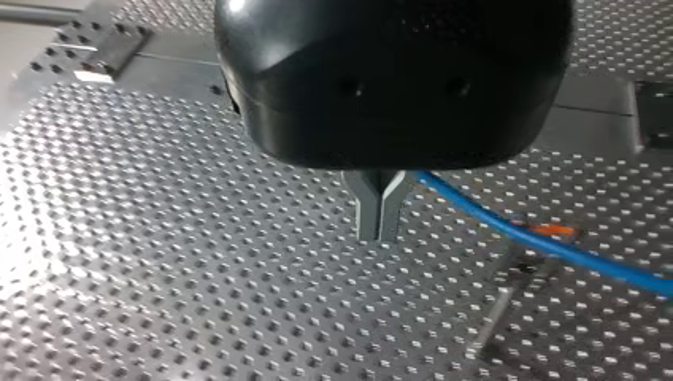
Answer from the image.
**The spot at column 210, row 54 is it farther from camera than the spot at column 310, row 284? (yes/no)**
Yes.

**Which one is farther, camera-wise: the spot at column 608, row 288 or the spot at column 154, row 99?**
spot at column 154, row 99

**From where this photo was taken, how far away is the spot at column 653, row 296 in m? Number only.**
0.380

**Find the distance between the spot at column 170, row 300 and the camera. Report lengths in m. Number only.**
0.397

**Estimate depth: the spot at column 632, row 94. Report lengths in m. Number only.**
0.511

